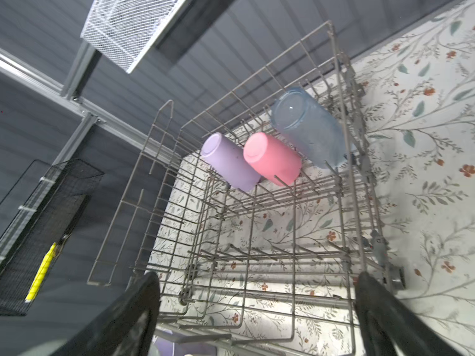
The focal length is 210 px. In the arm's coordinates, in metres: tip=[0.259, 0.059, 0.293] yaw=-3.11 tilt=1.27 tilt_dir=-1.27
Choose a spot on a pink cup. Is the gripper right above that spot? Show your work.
Pink cup: at (273, 159)
Going straight down, the gripper lands at: (402, 326)
Error right in the picture ~ -0.092 m
Error up in the picture ~ 0.227 m
Picture right, in the arm's axes = (cos(yaw), sin(yaw)) = (cos(-3.11), sin(-3.11)) = (-1.000, -0.032)
Picture up, in the arm's axes = (-sin(yaw), cos(yaw)) = (0.032, -1.000)
Move = error right * picture right + error up * picture up = -0.092 * (-1.000, -0.032) + 0.227 * (0.032, -1.000) = (0.099, -0.224) m
Target = tip + move = (0.259, 0.059) + (0.099, -0.224) = (0.358, -0.165) m
Distance to move = sqrt(0.099**2 + (-0.224)**2) = 0.245 m
Lined up (within 0.02 m)? 0.245 >= 0.02, so no
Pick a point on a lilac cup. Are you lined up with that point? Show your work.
Lilac cup: at (221, 153)
Going straight down, the gripper lands at: (402, 326)
Error right in the picture ~ -0.191 m
Error up in the picture ~ 0.272 m
Picture right, in the arm's axes = (cos(yaw), sin(yaw)) = (cos(-3.11), sin(-3.11)) = (-1.000, -0.032)
Picture up, in the arm's axes = (-sin(yaw), cos(yaw)) = (0.032, -1.000)
Move = error right * picture right + error up * picture up = -0.191 * (-1.000, -0.032) + 0.272 * (0.032, -1.000) = (0.200, -0.266) m
Target = tip + move = (0.259, 0.059) + (0.200, -0.266) = (0.459, -0.207) m
Distance to move = sqrt(0.200**2 + (-0.266)**2) = 0.333 m
Lined up (within 0.02 m)? 0.333 >= 0.02, so no
